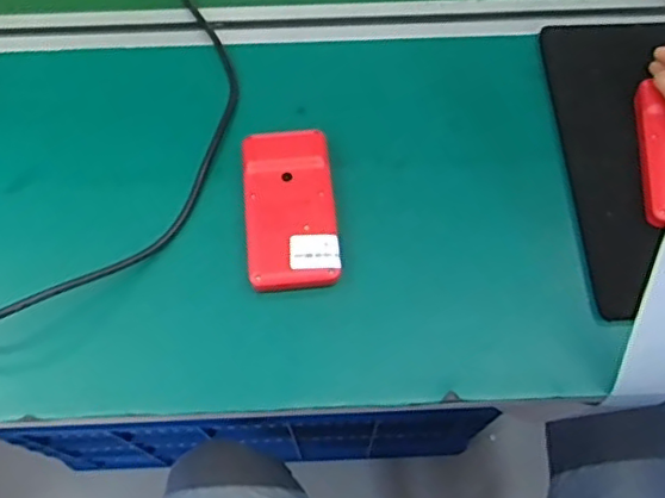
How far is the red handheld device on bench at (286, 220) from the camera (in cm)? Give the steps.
Edge pixels: (281, 132), (296, 289)
Physical span: about 11.3 cm
Span in pixels = sqrt((296 - 281)^2 + (289 - 132)^2) = 158 px
Focal length: about 690 px
Depth = focal length * physical span / span in pixels = 690 * 11.3 / 158 = 49.3 cm
